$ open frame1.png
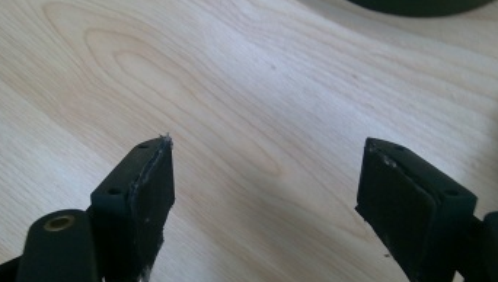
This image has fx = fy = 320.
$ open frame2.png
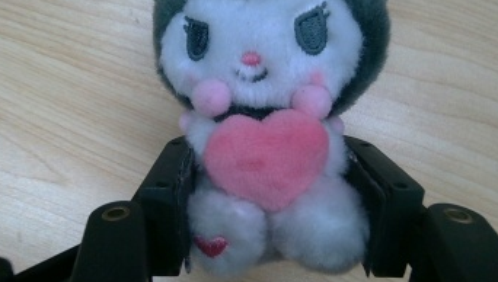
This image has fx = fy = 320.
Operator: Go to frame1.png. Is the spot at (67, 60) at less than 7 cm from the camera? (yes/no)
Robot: No
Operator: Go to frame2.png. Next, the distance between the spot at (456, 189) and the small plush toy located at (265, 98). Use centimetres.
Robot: roughly 13.0 cm
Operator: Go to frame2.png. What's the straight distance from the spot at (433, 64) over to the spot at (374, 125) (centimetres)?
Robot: Roughly 4.5 cm in a straight line.
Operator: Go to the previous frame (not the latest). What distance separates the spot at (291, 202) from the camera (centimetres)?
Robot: Around 14.6 cm.
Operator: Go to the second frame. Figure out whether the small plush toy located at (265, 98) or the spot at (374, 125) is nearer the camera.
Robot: That would be the small plush toy located at (265, 98).
